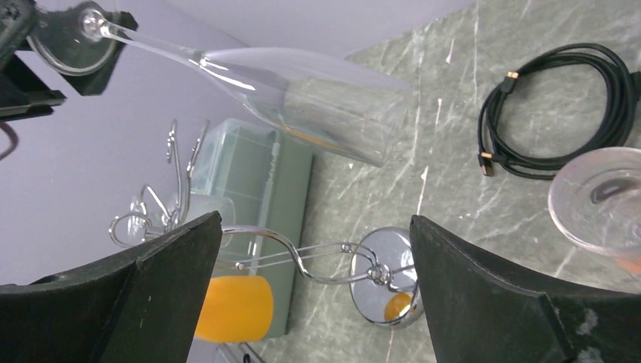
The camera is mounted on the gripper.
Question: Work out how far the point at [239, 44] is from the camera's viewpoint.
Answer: Roughly 86.9 centimeters.

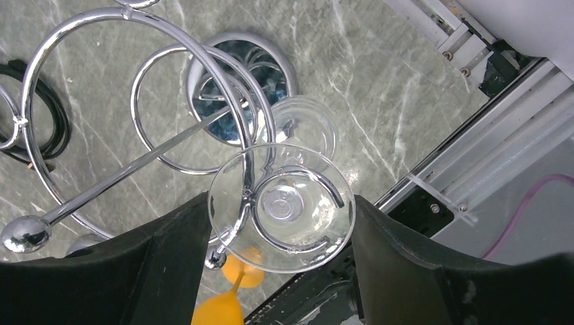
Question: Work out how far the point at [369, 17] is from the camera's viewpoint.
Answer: Roughly 33.5 centimeters.

